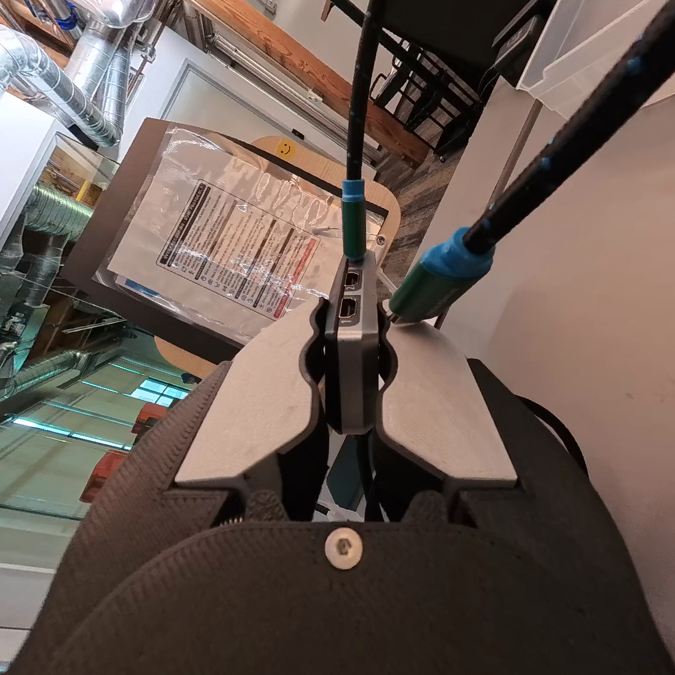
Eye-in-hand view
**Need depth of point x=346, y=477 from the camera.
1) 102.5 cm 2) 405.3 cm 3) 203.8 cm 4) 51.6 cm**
4) 51.6 cm

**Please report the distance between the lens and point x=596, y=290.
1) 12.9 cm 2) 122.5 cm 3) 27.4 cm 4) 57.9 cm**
3) 27.4 cm

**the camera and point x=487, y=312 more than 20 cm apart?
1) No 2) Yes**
2) Yes

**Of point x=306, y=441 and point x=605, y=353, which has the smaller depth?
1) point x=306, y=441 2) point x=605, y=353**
1) point x=306, y=441

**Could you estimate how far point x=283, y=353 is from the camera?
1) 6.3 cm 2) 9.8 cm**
2) 9.8 cm

